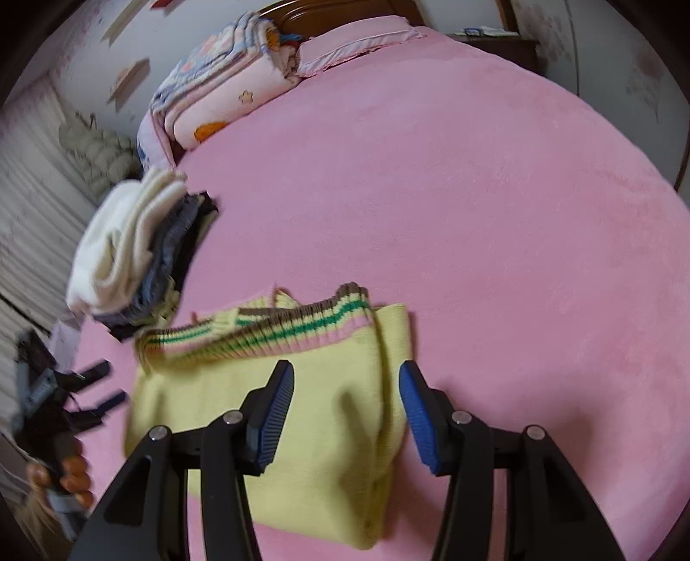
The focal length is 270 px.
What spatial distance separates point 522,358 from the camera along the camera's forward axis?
0.447 feet

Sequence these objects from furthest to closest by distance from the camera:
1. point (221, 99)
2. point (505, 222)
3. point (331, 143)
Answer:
point (221, 99) > point (331, 143) > point (505, 222)

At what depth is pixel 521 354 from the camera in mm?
138

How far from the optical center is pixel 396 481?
0.132 metres

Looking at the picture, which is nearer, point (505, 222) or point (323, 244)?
point (505, 222)

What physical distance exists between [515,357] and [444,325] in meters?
0.055

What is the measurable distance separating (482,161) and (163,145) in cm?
137.1

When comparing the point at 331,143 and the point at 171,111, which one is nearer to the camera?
the point at 331,143

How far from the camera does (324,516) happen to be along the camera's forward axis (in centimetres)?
12.8

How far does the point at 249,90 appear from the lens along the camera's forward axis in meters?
0.781

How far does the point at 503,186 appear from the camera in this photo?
0.678ft

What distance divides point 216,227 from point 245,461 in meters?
0.426

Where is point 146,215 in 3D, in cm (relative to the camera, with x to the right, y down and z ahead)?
(-31.1, -12.7, 31.0)

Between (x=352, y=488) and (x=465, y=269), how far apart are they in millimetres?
173

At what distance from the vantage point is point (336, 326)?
194 millimetres

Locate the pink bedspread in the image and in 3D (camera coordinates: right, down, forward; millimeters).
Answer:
(496, 194), at (141, -96, 206)

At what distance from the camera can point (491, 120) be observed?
264 mm

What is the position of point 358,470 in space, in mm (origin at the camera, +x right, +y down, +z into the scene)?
(8, 109, 140)
